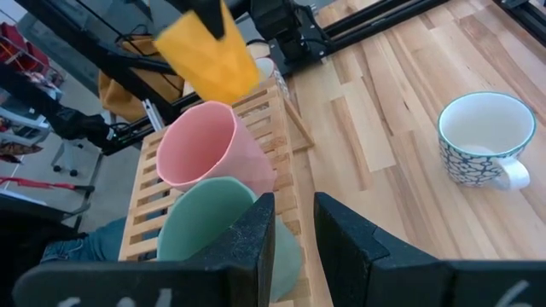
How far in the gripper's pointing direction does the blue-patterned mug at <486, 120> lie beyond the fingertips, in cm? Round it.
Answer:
22 cm.
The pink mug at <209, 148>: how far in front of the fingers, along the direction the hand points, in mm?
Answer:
176 mm.
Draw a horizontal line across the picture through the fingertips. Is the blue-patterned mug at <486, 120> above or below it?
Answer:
Above.
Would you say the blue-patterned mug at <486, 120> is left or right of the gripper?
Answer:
Right.
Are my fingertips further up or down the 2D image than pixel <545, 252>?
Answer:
Up.
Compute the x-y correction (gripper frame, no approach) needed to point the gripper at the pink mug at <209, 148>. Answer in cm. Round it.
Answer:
7 cm to the left, 4 cm down.
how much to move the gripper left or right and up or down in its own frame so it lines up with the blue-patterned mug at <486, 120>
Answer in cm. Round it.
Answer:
24 cm to the right, 2 cm down.
